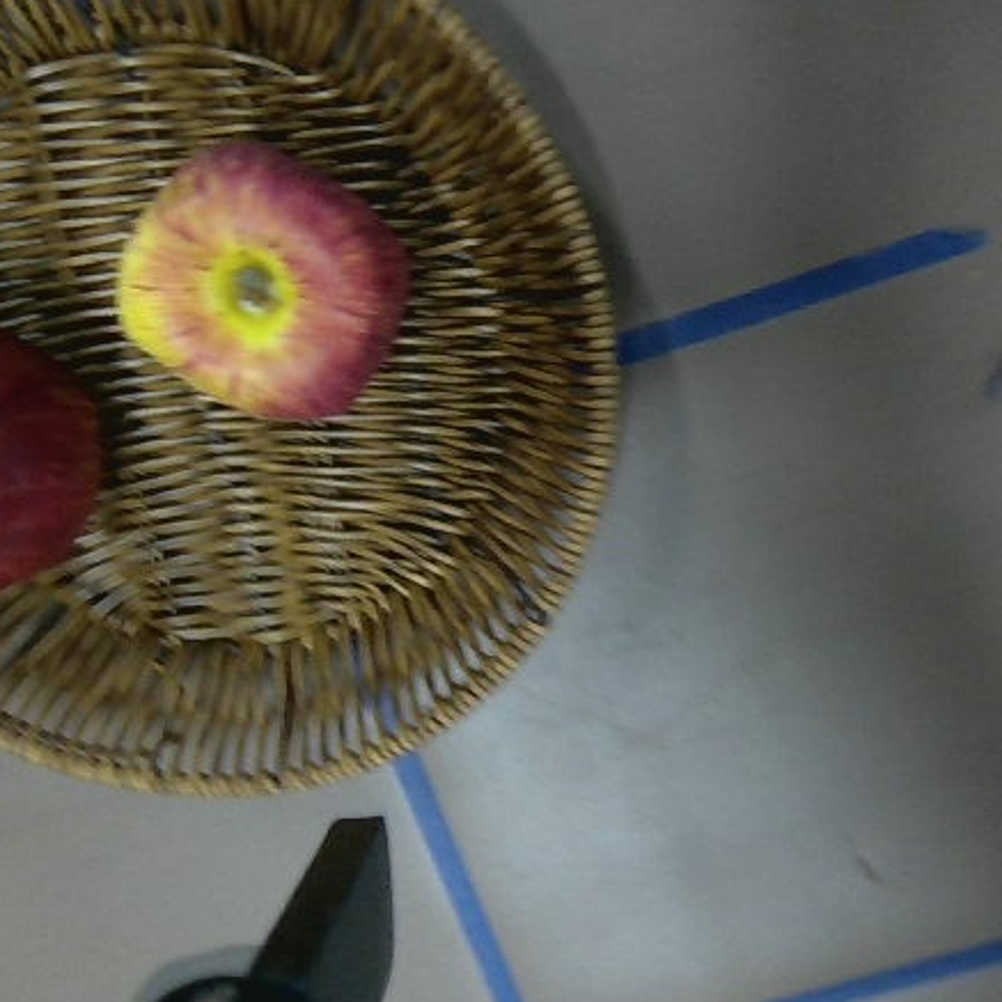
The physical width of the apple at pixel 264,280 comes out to 65 millimetres.
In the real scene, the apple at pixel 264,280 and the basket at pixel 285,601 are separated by 121 millimetres, point to point.
